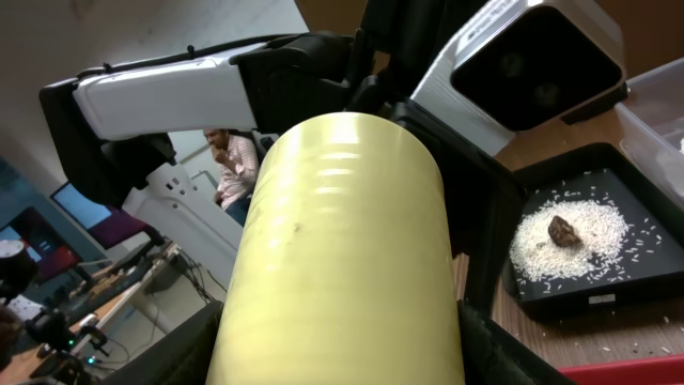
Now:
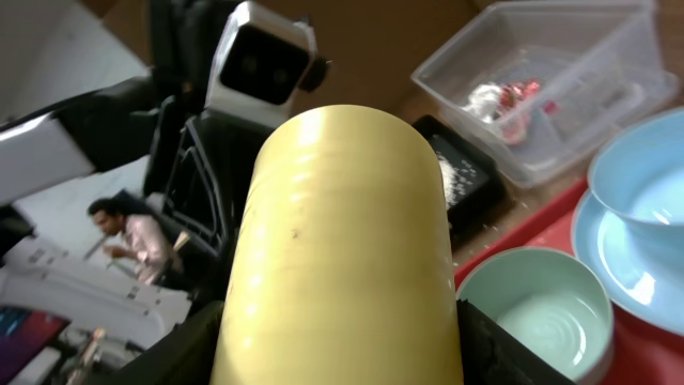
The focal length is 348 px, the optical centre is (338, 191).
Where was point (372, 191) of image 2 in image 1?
moved
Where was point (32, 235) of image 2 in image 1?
[172, 162]
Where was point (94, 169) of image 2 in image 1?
[255, 127]
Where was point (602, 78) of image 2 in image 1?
out of view
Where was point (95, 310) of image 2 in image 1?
[209, 251]
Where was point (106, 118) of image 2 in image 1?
[293, 77]
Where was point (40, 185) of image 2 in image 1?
[201, 125]
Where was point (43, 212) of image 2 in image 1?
hidden
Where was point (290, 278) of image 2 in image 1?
moved
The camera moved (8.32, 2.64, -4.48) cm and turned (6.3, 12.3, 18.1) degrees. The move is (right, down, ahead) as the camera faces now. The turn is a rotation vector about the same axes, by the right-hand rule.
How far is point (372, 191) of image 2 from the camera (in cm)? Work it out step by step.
Match in image 1: it moved, so can't triangulate
Depth ≈ 8.3 cm
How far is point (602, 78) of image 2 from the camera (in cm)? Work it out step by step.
Match in image 1: out of view, so can't triangulate
Depth ≈ 33.8 cm
